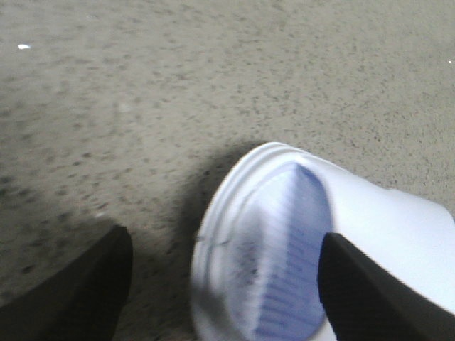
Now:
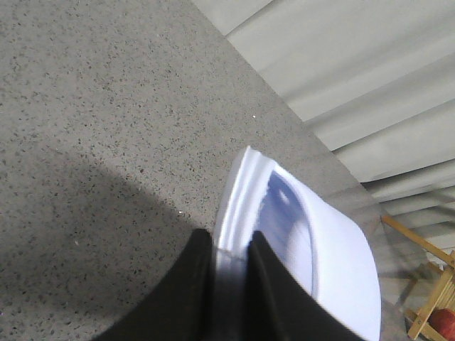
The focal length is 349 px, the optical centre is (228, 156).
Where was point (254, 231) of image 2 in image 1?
moved
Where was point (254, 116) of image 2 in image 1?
[449, 62]
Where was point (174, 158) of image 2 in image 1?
[356, 120]
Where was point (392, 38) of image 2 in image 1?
out of view
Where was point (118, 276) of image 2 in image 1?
hidden
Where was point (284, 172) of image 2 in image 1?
moved
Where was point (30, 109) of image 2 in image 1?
[176, 34]
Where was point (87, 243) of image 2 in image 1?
hidden
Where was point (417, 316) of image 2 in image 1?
out of view
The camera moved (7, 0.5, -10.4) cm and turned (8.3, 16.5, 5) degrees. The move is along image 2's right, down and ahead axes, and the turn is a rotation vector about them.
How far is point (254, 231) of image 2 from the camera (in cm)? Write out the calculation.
Same point in image 1: it moved, so can't triangulate
Depth by eye ≈ 11.0 cm
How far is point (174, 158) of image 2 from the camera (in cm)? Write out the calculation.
Same point in image 1: (356, 120)
Lens distortion: small
Without the rotation = (356, 120) rotated by (-8.3, -16.5, -5) degrees = (249, 166)
Disparity in x = 249 - 174 = 75 px
Pixels from centre = 249 - 228 = 21 px
Depth = (focal length × move right - pixels from centre × move ahead) / disparity = (349 × 7 - 21 × (-10.4)) / 75 = (2443 - (-218.4)) / 75 = 2661.4 / 75 = 35.5 cm
